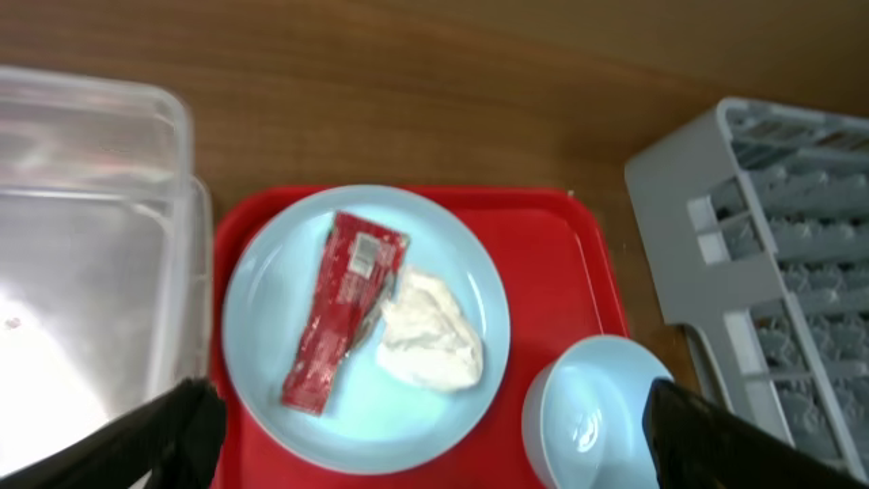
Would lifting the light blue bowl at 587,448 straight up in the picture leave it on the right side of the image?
yes
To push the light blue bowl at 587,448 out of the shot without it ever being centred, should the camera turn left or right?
left
